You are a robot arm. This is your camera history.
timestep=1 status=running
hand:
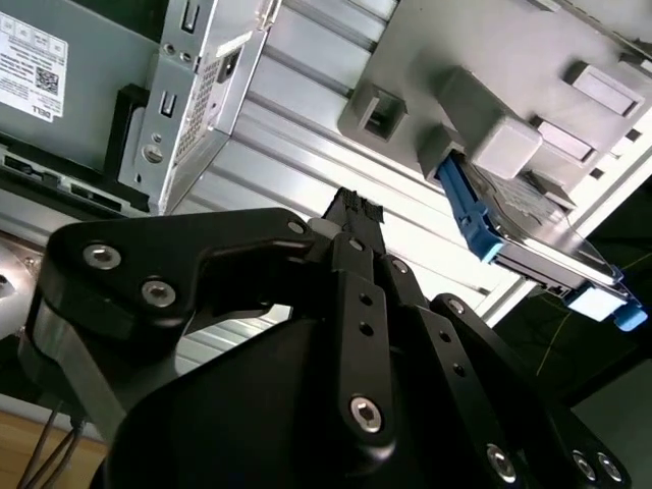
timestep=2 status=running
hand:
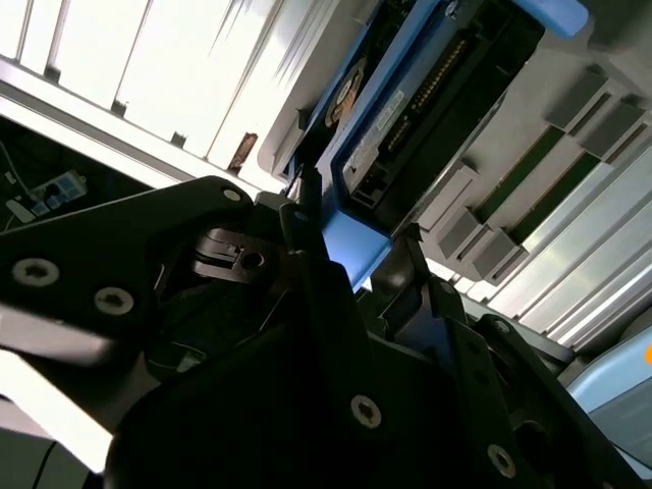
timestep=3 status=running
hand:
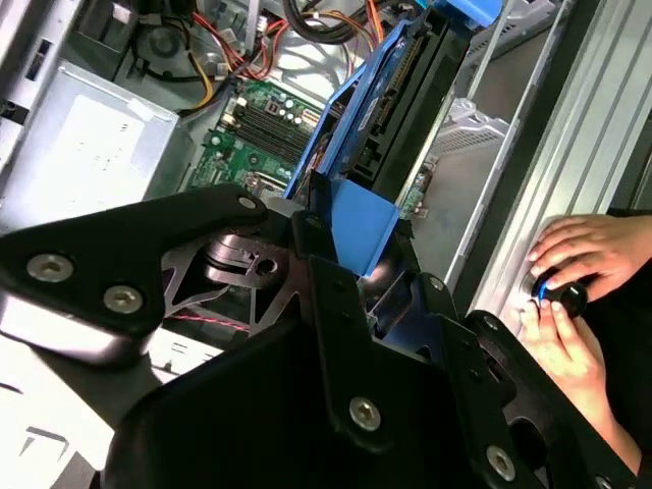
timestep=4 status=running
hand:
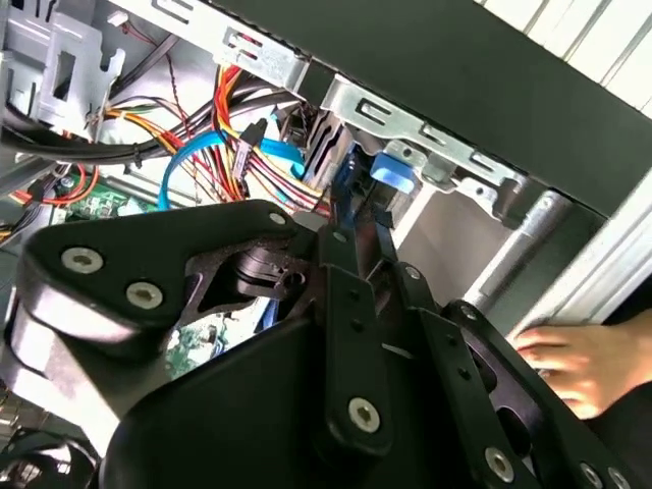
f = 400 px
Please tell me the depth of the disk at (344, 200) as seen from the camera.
roughly 15.4 cm
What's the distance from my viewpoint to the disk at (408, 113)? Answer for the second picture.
roughly 11.5 cm
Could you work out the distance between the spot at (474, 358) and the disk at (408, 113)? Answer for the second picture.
roughly 6.9 cm
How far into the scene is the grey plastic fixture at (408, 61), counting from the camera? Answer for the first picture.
roughly 31.5 cm
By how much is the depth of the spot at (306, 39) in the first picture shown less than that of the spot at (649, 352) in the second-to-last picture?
29.0 cm
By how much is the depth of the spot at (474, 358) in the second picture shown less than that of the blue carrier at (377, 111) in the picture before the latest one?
5.5 cm
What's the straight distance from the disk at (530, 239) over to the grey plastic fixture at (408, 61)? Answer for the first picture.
roughly 17.2 cm
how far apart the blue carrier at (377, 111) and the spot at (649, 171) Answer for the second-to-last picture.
roughly 176.6 cm
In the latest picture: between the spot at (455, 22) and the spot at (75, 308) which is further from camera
the spot at (455, 22)
